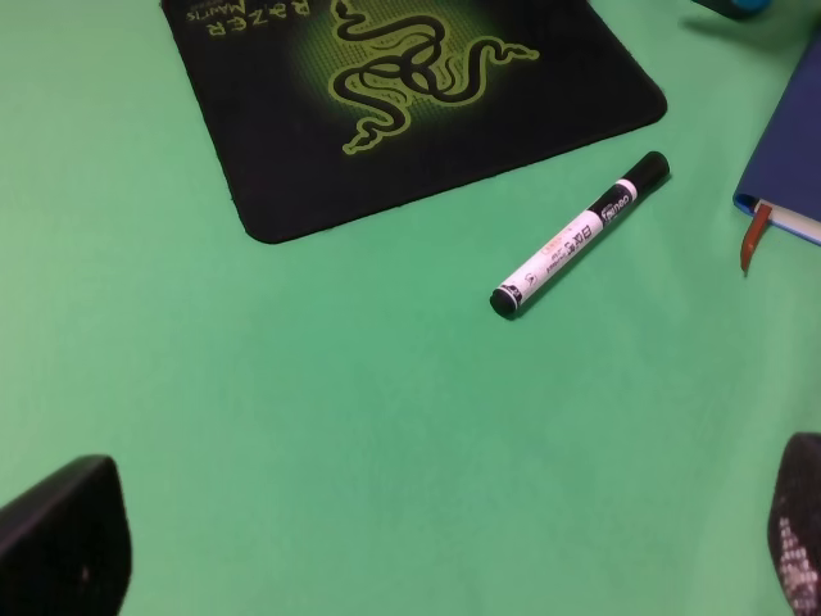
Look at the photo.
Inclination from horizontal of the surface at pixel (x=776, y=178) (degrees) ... 2°
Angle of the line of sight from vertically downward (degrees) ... 32°
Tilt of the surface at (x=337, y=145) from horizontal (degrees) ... 1°
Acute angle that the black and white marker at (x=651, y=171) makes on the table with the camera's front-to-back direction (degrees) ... 44°
